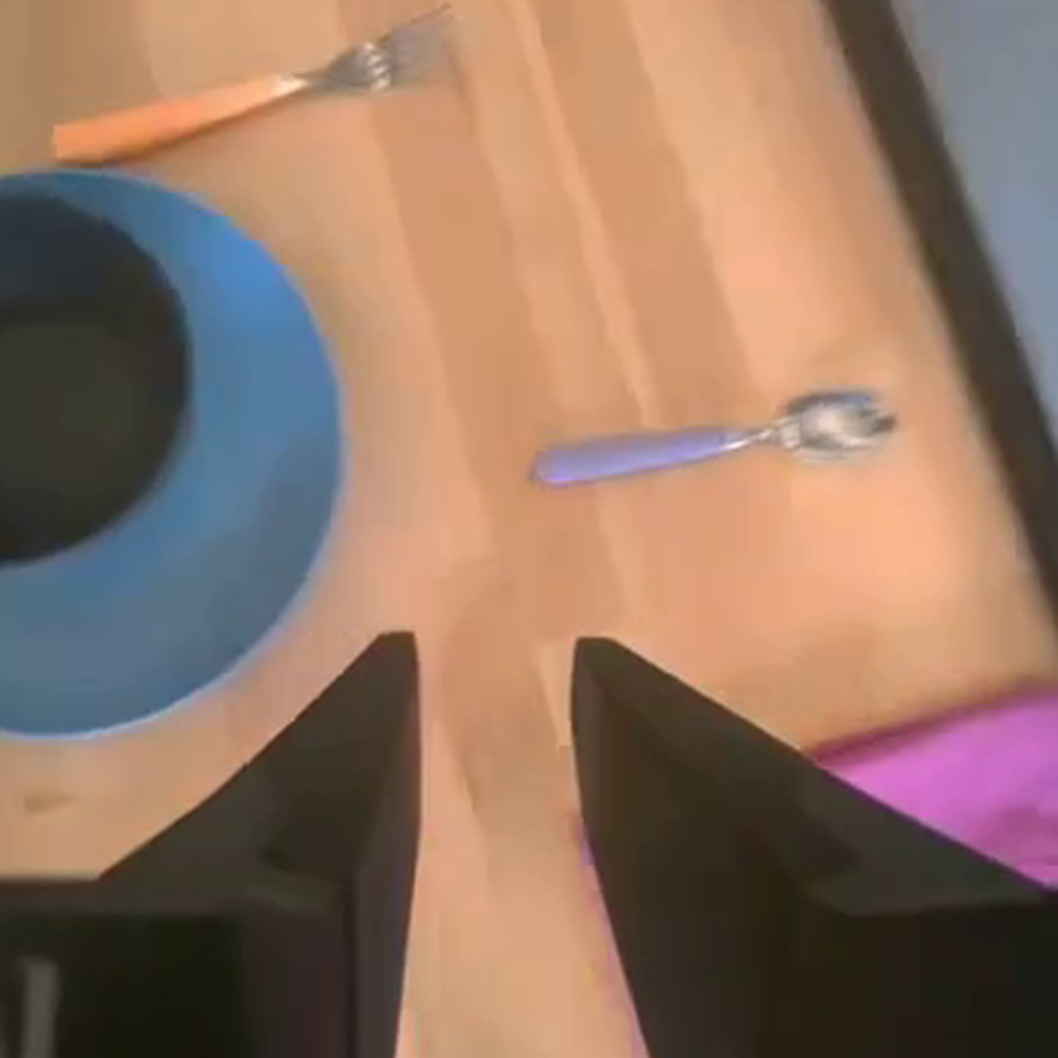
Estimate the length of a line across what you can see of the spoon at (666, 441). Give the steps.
Physical size: about 16.9 cm
Edge pixels: (540, 455), (893, 416)
Size in pixels = sqrt((893 - 540)^2 + (455 - 416)^2) = 355 px
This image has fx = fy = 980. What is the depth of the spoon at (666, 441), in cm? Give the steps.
Distance from the camera = focal length * physical size / size in pixels = 980 * 16.9 / 355 = 46.7 cm
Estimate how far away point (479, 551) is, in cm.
45.3
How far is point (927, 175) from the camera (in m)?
0.47
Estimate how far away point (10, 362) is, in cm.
42.6
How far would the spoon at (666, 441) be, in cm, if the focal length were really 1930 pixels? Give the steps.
Distance from the camera = focal length * physical size / size in pixels = 1930 * 16.9 / 355 = 91.9 cm
